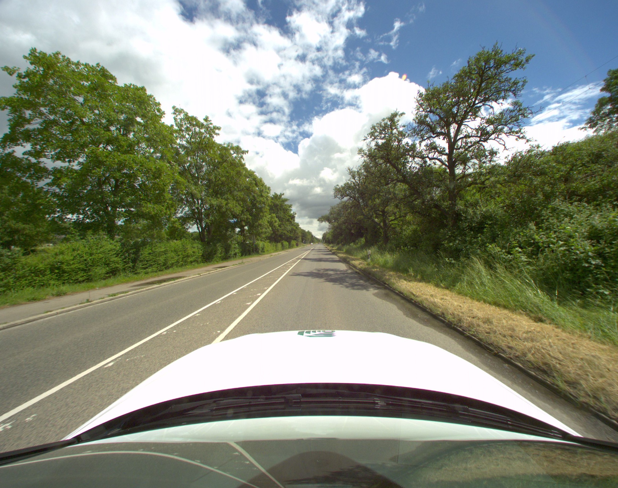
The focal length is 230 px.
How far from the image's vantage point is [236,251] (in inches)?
1124

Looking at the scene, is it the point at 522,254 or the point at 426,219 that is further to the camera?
the point at 426,219

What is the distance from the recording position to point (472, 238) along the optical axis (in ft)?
32.8

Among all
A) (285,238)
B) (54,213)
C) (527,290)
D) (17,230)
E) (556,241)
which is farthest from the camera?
(285,238)

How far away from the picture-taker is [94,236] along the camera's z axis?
1153 centimetres

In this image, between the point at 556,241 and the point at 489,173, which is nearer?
the point at 556,241

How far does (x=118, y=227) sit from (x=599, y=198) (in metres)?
20.5

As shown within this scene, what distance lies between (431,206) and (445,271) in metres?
3.89

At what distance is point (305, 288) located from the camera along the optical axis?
7.90 m

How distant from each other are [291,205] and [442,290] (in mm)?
47525

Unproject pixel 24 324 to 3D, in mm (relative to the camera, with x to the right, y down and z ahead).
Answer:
(-6513, 1827, 5213)

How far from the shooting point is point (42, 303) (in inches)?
278

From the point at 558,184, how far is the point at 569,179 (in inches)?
42.0

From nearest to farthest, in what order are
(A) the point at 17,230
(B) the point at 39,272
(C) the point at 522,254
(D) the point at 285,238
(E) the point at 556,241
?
(E) the point at 556,241, (C) the point at 522,254, (B) the point at 39,272, (A) the point at 17,230, (D) the point at 285,238

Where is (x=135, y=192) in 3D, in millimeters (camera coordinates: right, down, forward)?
(-10758, -3009, 13993)

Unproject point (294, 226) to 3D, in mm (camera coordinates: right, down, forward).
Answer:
(-6035, -5095, 75616)

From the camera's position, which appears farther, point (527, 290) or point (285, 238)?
point (285, 238)

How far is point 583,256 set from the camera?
17.2 ft

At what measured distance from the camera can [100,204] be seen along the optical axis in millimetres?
11828

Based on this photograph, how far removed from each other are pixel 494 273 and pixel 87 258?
51.9 ft

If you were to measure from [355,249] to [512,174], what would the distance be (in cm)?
2222

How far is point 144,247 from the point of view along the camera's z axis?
1395cm

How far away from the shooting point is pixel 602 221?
17.7 ft
